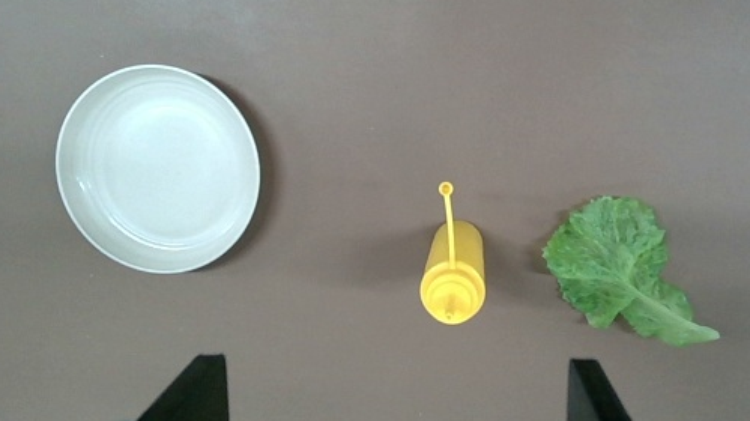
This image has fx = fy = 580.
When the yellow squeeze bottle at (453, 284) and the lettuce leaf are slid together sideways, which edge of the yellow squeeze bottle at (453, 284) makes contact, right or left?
right
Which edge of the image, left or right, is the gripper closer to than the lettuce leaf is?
left
